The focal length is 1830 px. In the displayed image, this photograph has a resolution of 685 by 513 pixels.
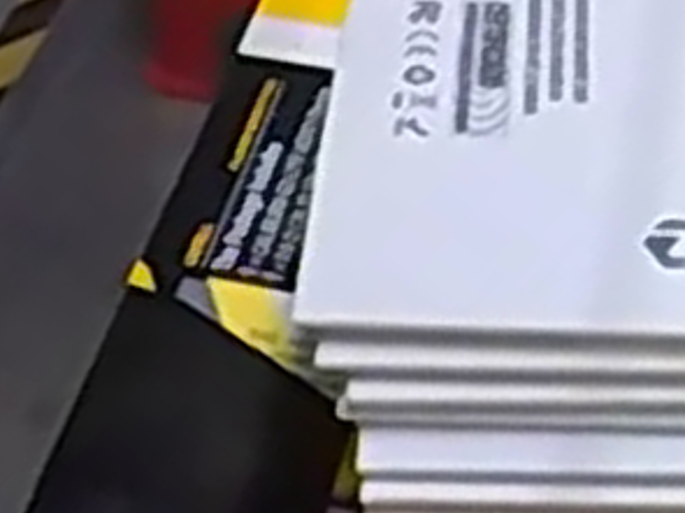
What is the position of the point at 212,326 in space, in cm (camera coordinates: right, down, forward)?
(-2.0, 1.1, 28.9)

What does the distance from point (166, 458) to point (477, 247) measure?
6.5cm

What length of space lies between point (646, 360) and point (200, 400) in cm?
8.3

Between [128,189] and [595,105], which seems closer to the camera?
[595,105]

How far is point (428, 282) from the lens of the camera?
0.228m

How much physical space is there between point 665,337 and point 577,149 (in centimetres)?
3.9

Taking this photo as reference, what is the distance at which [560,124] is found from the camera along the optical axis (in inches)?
10.01

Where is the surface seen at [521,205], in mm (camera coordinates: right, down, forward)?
(24, -7, 242)

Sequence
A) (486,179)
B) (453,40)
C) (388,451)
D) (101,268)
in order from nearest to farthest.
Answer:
(388,451) → (486,179) → (453,40) → (101,268)

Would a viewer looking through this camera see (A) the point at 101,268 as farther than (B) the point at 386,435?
Yes

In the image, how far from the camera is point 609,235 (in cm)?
23.4

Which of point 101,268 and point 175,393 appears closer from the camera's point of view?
point 175,393

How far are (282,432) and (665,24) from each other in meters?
0.084

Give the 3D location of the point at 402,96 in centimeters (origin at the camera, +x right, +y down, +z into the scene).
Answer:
(0.9, -2.3, 25.8)

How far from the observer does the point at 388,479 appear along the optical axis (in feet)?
0.726

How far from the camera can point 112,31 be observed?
1.672 metres

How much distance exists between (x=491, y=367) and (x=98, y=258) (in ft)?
4.668

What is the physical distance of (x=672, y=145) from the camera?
0.250 m

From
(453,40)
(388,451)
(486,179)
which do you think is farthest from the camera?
(453,40)

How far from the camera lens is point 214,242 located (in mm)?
303

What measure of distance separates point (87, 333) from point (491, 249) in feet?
4.662

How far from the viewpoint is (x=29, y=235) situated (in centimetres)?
163.1

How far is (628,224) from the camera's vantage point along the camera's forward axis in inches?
9.28
